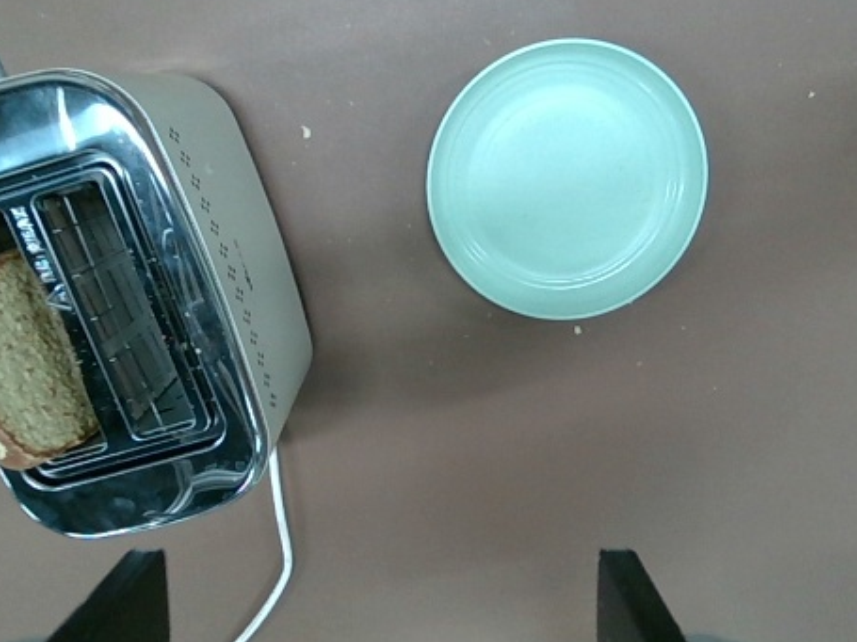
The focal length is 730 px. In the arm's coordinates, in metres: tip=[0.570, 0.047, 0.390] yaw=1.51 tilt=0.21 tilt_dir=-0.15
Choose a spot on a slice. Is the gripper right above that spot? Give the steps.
Slice: pixel (14, 362)
Spot straight below the gripper: (426, 216)
Gap right in the picture: about -0.204 m
Gap up in the picture: about -0.029 m
Picture right, in the arm's axes = (cos(yaw), sin(yaw)) = (cos(1.51), sin(1.51)) = (0.061, 0.998)
Picture up, in the arm's axes = (-sin(yaw), cos(yaw)) = (-0.998, 0.061)
Move = gap right * picture right + gap up * picture up = -0.204 * (0.061, 0.998) + (-0.029) * (-0.998, 0.061) = (0.016, -0.205) m
Target = tip + move = (0.570, 0.047) + (0.016, -0.205) = (0.586, -0.158) m
Distance to move = sqrt(0.016^2 + (-0.205)^2) = 0.206 m
Lined up (within 0.02 m)? 0.206 >= 0.02, so no
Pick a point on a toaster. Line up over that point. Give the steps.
Toaster: pixel (228, 253)
Spot straight below the gripper: (426, 216)
Gap right in the picture: about -0.107 m
Gap up in the picture: about 0.011 m (measured in the arm's xy plane; from this camera angle, the point appears below the landing spot)
Picture right, in the arm's axes = (cos(yaw), sin(yaw)) = (cos(1.51), sin(1.51)) = (0.061, 0.998)
Picture up, in the arm's axes = (-sin(yaw), cos(yaw)) = (-0.998, 0.061)
Move = gap right * picture right + gap up * picture up = -0.107 * (0.061, 0.998) + 0.011 * (-0.998, 0.061) = (-0.018, -0.106) m
Target = tip + move = (0.570, 0.047) + (-0.018, -0.106) = (0.552, -0.059) m
Distance to move = sqrt((-0.018)^2 + (-0.106)^2) = 0.108 m
Lined up before the move (within 0.02 m)? 0.108 >= 0.02, so no
